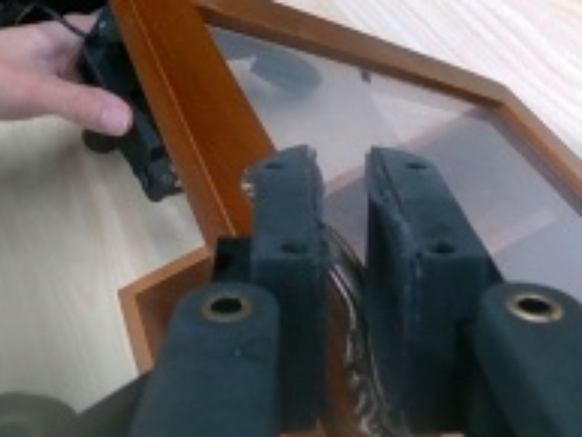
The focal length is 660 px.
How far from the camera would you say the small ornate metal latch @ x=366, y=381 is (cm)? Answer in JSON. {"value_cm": 9.9}
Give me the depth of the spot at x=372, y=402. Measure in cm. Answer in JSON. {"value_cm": 9.8}
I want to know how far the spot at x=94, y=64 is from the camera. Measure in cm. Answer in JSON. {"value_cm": 32.8}
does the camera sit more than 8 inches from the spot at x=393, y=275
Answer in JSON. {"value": false}
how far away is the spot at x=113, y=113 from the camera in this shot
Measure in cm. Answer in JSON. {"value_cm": 31.8}
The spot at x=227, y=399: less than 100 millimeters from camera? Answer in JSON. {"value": true}
